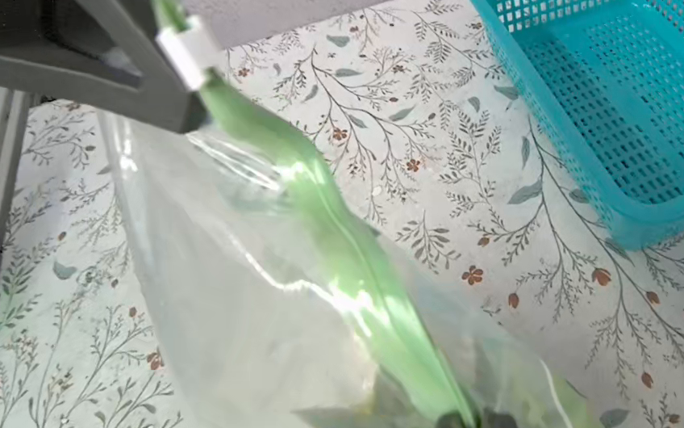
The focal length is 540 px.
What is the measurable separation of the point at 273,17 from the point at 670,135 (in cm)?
54.3

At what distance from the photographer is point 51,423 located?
0.484 m

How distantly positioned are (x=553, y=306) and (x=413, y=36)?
365 millimetres

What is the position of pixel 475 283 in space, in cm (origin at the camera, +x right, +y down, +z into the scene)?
(11.3, 5.3, 44.7)

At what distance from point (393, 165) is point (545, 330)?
21.2 centimetres

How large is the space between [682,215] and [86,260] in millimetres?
506

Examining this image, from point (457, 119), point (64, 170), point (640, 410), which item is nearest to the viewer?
point (640, 410)

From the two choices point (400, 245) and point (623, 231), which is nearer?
point (623, 231)

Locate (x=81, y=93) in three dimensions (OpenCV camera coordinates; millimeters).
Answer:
(-68, -32, 168)

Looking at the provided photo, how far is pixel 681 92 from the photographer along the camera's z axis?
0.492 meters

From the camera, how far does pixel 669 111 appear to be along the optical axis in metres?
0.484

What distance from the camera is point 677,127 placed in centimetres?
47.1

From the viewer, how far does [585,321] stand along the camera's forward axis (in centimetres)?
40.5

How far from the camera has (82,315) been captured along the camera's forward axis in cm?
53.3

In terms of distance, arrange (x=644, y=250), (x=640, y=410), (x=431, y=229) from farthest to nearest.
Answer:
(x=431, y=229) → (x=644, y=250) → (x=640, y=410)

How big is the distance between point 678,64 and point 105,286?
23.43 inches

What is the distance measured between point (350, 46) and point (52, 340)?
1.284 ft

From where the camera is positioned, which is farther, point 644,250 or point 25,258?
point 25,258

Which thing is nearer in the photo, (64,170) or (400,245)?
(400,245)

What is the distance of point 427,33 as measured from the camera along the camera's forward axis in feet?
2.110

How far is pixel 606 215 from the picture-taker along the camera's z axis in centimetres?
41.3

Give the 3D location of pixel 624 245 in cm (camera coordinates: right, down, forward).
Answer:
(23.4, 2.6, 41.4)

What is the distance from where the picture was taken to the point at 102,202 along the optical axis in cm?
60.5
